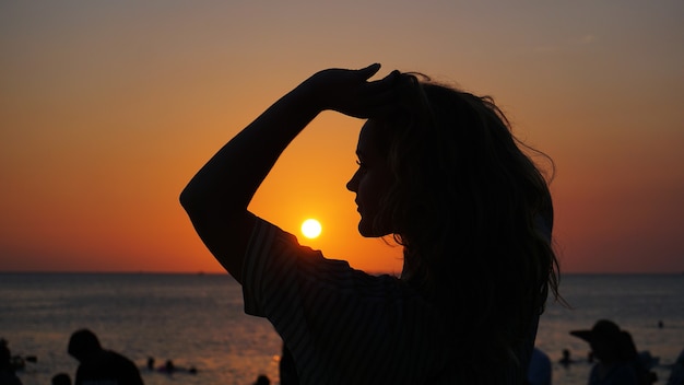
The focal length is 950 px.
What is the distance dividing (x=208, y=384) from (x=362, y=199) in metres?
43.4

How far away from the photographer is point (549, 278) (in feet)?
6.10

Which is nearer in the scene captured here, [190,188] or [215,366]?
[190,188]

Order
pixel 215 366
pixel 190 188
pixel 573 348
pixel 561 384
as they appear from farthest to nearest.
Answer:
pixel 573 348 → pixel 215 366 → pixel 561 384 → pixel 190 188

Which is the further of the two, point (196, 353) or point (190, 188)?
point (196, 353)

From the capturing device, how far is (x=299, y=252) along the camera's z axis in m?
1.67

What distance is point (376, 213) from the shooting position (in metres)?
1.77

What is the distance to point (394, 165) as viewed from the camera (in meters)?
1.70

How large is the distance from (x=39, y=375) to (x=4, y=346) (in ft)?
116

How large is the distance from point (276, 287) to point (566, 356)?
5155cm

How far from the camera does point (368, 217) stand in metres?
1.78

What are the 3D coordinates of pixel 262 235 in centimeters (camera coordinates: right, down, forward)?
(-14, 7, 164)

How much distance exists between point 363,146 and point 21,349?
208 ft

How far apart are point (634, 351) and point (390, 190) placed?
23.9ft

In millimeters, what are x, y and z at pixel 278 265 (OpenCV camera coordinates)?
(-111, 126, 1635)

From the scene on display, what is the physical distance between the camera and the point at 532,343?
6.35ft

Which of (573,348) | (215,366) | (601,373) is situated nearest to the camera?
(601,373)

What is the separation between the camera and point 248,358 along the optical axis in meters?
56.8

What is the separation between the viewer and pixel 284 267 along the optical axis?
1.64 metres

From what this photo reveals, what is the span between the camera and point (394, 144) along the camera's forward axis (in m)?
1.72

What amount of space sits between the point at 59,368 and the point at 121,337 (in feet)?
91.1

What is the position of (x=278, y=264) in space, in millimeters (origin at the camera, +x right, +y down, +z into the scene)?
(-111, 124, 1634)

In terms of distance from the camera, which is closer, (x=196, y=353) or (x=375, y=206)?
(x=375, y=206)
